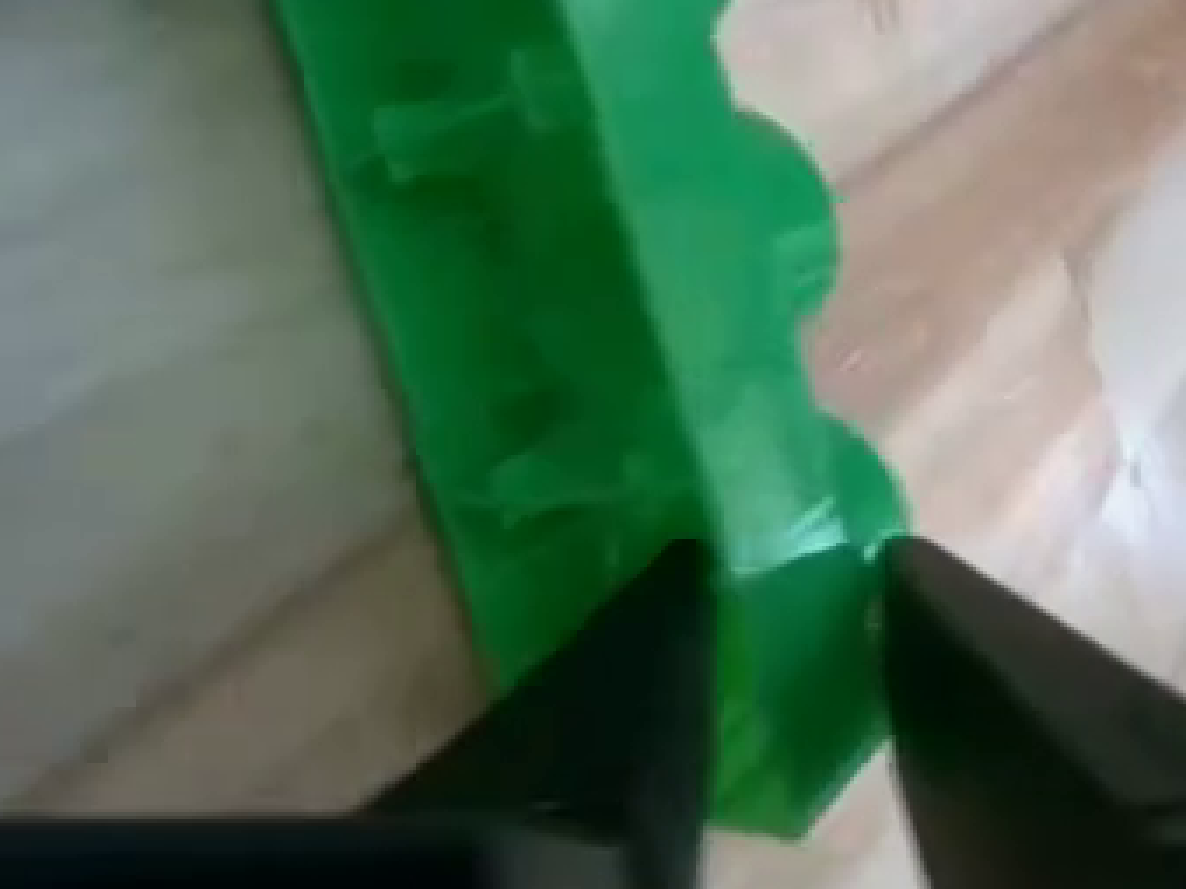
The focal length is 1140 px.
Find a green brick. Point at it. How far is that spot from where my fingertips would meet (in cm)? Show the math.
Where the fingertips would meet: at (808, 594), depth ≈ 11.0 cm
Green brick: at (781, 645), depth ≈ 9.5 cm
Ahead = object depth - fingertip depth = 9.5 - 11.0 = -1.5 cm
Right of the fingertips ≈ -0.4 cm
Down from the fingertips ≈ 0.2 cm
Total distance = √(ahead² + right² + down²) = √((-1.5)² + (-0.4)² + 0.2²) = 1.6 cm
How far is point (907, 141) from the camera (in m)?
0.168
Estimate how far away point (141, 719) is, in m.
0.086
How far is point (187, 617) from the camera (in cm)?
8.9
